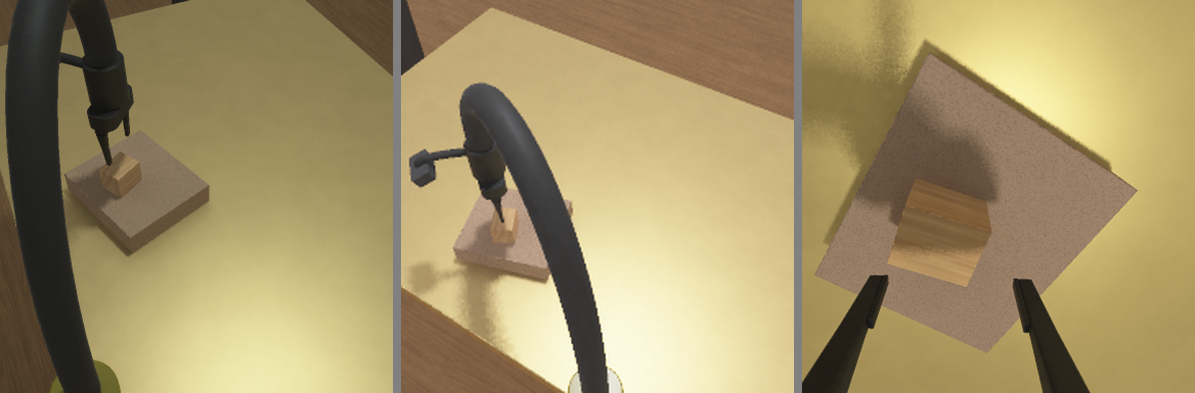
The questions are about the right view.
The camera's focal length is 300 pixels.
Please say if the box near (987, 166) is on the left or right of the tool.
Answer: right
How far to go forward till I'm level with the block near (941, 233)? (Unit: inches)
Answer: 1
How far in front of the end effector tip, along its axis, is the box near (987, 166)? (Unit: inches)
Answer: 3
